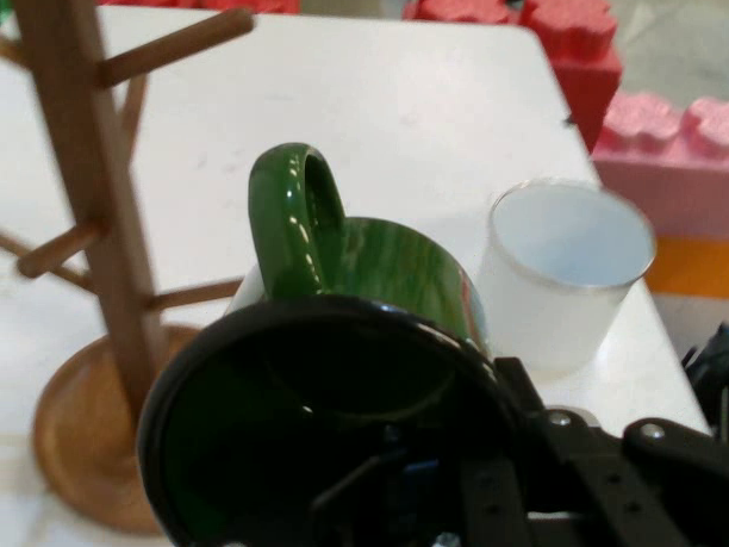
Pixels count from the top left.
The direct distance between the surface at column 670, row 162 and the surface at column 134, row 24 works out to 0.810 metres.
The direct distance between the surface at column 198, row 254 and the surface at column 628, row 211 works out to 0.328 metres.
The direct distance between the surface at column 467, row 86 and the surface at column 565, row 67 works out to 0.288 metres.
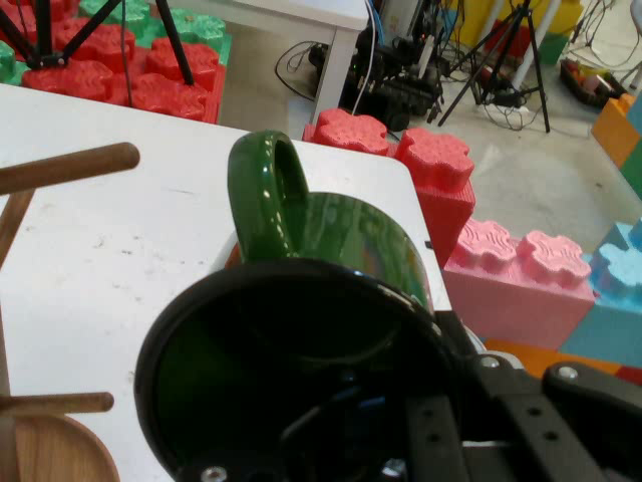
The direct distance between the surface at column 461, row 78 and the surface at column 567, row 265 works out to 1.823 metres.
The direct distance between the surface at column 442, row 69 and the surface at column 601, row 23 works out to 1.921 metres.
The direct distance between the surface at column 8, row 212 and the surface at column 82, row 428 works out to 0.217 metres.
